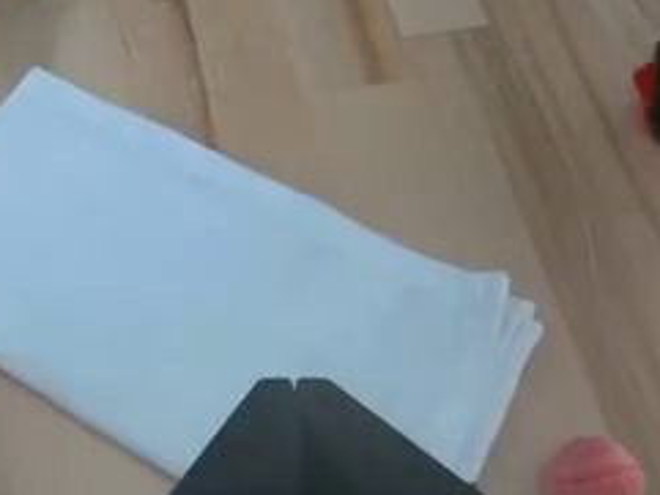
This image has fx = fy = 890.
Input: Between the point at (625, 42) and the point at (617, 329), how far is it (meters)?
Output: 0.148
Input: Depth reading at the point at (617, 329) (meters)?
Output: 0.337
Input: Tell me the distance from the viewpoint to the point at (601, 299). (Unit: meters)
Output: 0.344
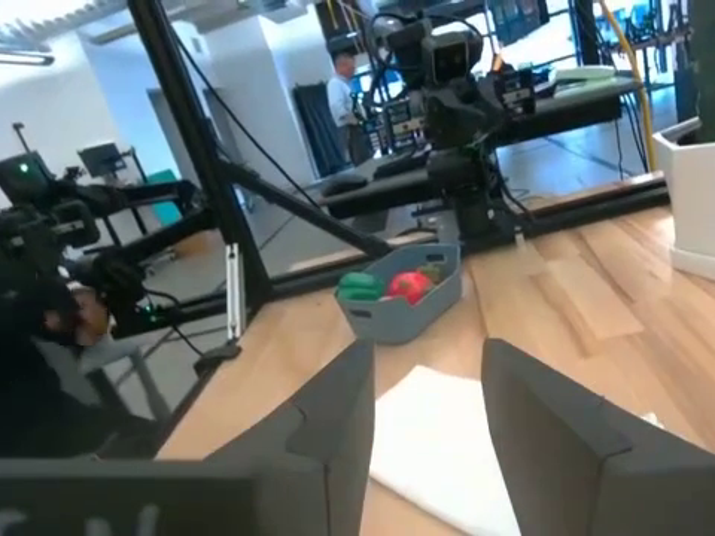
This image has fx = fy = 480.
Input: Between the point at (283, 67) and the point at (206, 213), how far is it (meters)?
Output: 4.396
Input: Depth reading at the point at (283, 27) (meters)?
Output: 4.676
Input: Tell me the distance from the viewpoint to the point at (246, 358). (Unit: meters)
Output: 0.624
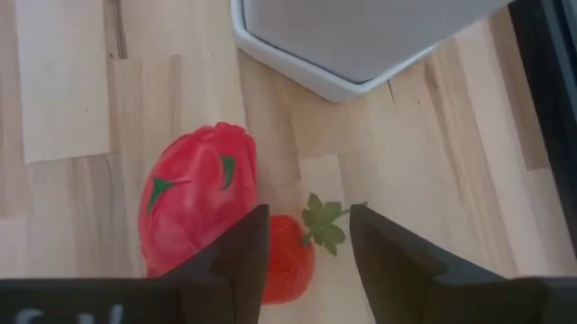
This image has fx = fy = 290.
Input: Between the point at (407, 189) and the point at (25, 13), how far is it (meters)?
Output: 0.229
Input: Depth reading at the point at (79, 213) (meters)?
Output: 0.145
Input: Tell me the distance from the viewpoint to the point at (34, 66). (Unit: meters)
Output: 0.153
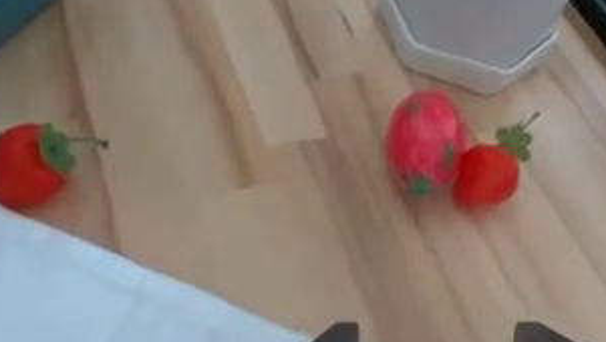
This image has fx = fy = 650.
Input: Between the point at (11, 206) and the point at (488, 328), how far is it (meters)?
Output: 0.258
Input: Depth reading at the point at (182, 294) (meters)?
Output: 0.327
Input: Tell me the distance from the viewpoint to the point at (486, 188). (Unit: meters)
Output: 0.374
